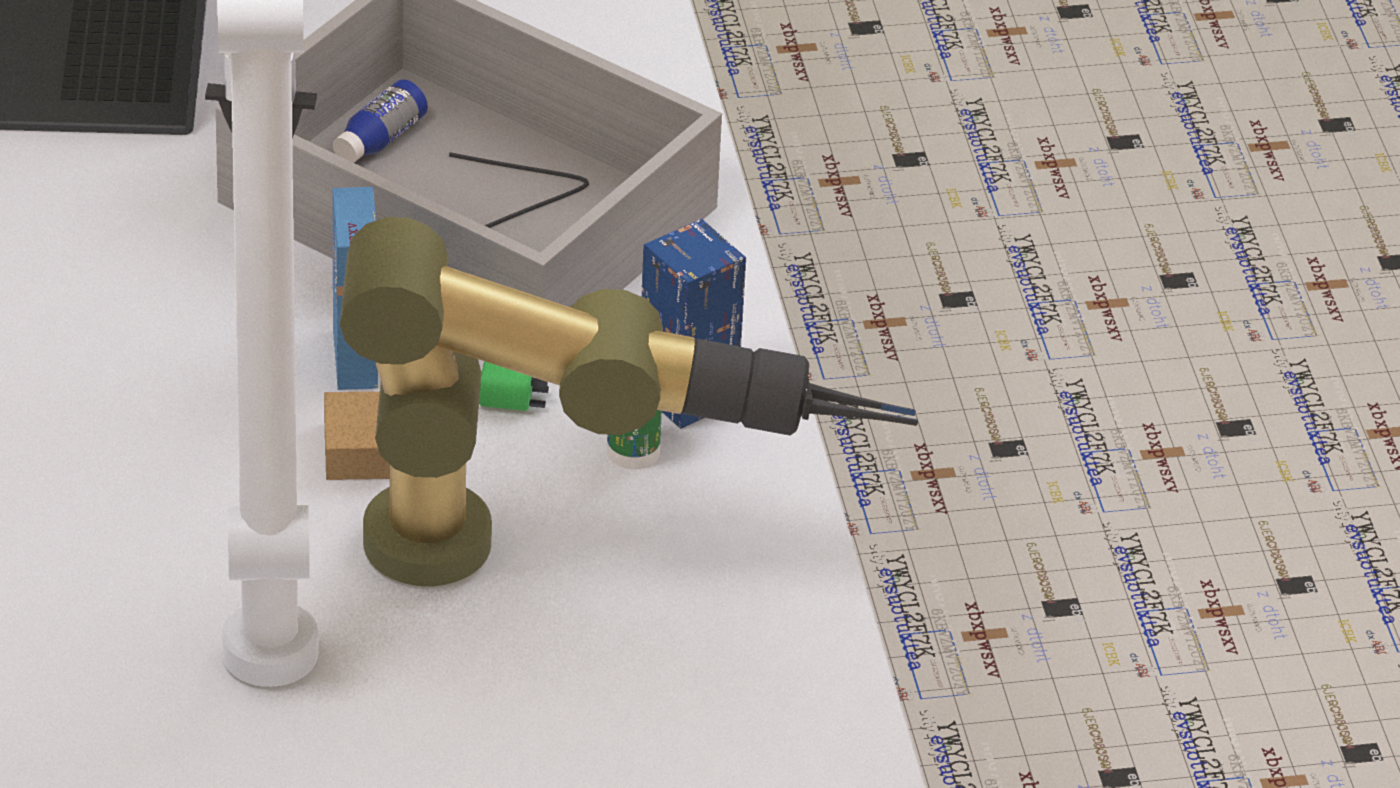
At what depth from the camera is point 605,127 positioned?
545.4cm

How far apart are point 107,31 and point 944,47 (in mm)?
1609

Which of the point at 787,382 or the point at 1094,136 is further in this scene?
the point at 1094,136

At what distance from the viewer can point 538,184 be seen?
545.2cm

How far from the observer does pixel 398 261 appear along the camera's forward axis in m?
4.802

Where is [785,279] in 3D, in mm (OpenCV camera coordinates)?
(103, -138, 6549)

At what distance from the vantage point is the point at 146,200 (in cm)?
541.2

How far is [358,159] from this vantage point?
5471 mm

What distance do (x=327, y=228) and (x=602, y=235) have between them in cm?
28.5

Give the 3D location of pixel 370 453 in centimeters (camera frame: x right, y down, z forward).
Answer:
(-30.9, 5.6, 508.7)

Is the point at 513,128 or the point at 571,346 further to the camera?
the point at 513,128

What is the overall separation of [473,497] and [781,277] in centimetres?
155.8

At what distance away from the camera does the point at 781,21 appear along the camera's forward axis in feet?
22.779

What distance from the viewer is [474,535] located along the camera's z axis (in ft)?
16.414

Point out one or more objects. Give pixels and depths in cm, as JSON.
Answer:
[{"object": "box", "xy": [352, 436], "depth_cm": 509.3}, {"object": "plug", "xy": [509, 389], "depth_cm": 516.9}]

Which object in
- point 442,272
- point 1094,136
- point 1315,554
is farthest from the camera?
point 1094,136

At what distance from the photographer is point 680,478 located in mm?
5127

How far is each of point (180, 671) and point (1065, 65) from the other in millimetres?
2304
